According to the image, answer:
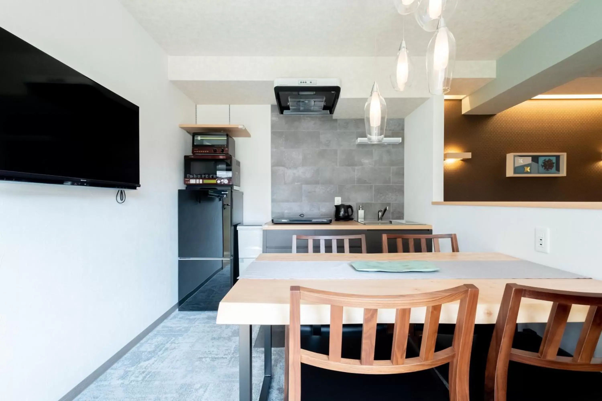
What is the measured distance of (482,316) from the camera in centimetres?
96

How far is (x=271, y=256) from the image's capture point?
5.92 ft

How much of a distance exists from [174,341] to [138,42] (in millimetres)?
2320

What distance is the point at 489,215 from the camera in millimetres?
2066

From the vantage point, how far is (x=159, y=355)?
2.07 meters

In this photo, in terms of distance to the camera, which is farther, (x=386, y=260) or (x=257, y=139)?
(x=257, y=139)

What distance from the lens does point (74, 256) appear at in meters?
1.61

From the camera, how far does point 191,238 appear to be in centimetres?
300

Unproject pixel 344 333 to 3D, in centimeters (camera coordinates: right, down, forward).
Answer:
(21, 65, 142)

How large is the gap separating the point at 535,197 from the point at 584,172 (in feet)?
2.14

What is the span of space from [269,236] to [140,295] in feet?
4.05

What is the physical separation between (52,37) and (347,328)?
2.11m

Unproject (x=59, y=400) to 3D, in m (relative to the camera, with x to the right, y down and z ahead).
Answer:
(-1.25, 1.03, 1.52)

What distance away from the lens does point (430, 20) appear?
130cm

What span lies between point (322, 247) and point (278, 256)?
0.33 metres

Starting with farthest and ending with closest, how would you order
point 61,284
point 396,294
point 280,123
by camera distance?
1. point 280,123
2. point 61,284
3. point 396,294

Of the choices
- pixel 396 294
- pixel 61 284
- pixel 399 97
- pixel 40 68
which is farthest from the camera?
pixel 399 97

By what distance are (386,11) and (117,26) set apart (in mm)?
1882

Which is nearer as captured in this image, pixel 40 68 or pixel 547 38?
pixel 40 68

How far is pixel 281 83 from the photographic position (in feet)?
8.67

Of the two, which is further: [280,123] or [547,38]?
[280,123]

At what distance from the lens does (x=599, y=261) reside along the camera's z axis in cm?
124

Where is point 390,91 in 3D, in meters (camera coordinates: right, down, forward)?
(0.90, -1.09, 2.94)
